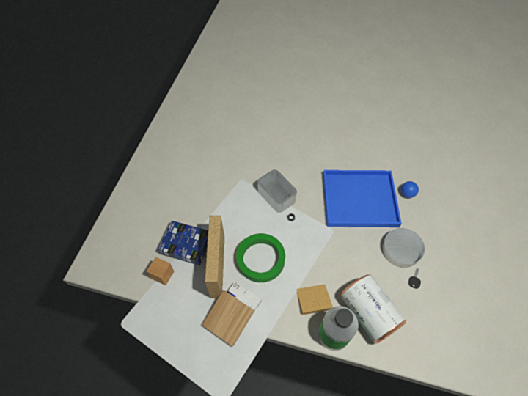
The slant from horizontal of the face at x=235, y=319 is 19°.
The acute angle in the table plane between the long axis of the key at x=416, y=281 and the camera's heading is 24°.
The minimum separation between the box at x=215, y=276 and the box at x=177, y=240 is 0.006 metres.
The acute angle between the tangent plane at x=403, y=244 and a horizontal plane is 0°.
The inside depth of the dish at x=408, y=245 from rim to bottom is 0.022 metres.
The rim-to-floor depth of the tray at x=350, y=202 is 0.014 metres.
